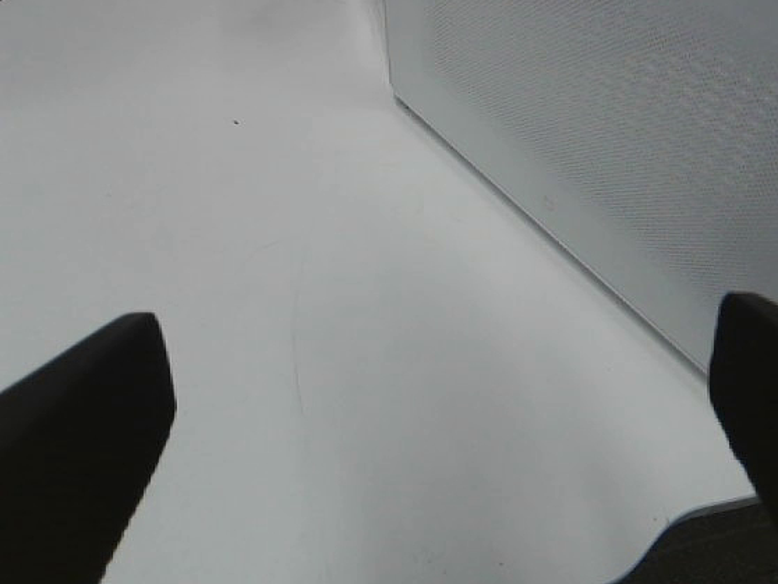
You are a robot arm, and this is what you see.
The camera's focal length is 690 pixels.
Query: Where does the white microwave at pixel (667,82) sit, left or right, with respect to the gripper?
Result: Right.
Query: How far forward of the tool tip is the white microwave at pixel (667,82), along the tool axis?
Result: About 199 mm.
